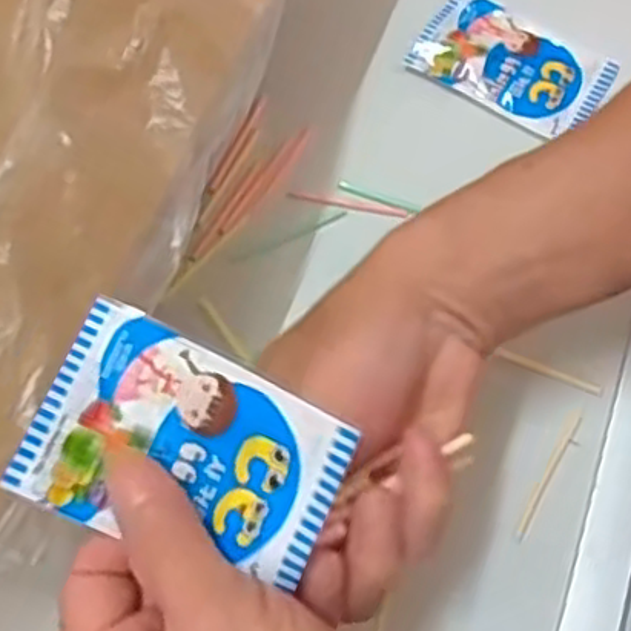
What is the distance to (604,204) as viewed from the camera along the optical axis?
1.050ft

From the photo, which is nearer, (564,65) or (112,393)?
(112,393)

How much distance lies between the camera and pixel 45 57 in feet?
0.997

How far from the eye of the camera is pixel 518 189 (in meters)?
0.326

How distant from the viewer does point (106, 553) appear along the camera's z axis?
1.020ft

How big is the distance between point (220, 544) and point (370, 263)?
0.105 m

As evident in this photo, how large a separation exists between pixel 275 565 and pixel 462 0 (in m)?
0.340

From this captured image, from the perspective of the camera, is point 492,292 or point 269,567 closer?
point 269,567

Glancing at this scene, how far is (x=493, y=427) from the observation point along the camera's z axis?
42.3 centimetres

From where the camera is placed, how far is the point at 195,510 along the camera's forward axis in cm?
30.4

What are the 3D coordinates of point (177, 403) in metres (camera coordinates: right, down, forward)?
(-0.045, 0.028, 0.312)

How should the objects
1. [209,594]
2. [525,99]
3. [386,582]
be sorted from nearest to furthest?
[209,594]
[386,582]
[525,99]

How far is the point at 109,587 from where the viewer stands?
304mm

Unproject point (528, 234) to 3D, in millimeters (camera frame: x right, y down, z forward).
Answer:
(78, -30, 323)

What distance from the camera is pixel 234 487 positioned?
303 mm

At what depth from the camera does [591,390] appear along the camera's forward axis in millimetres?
423

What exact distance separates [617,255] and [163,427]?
17.3cm

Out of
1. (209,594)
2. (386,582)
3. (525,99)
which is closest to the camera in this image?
(209,594)

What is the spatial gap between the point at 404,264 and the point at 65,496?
134 millimetres

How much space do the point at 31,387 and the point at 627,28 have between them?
45.9cm

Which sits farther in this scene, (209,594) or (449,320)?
(449,320)

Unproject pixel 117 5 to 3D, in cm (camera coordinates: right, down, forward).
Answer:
(-7.0, -11.0, 31.3)

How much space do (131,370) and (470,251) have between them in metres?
0.125
